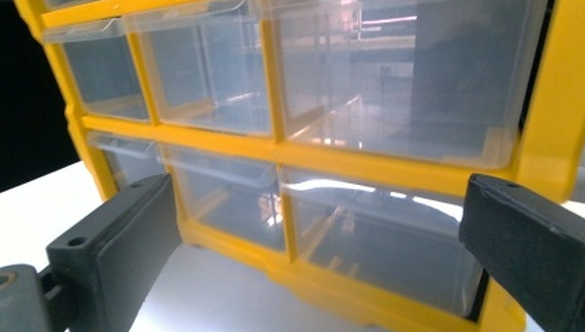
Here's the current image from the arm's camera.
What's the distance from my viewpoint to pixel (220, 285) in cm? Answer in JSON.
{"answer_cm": 24.4}
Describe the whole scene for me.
A yellow storage unit with see-through plastic fronts stands tilted in view on a pale surface. Two dark gripper fingers reach in from the left and right edges, and the upper left background is black. The picture is a little blurry, with bright reflections on the clear plastic.
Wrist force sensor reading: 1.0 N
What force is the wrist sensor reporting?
1.0 N
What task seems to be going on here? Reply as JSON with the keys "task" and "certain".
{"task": "approaching a storage unit, perhaps to open or close one of its compartments", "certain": false}
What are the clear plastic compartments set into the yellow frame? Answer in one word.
Drawers
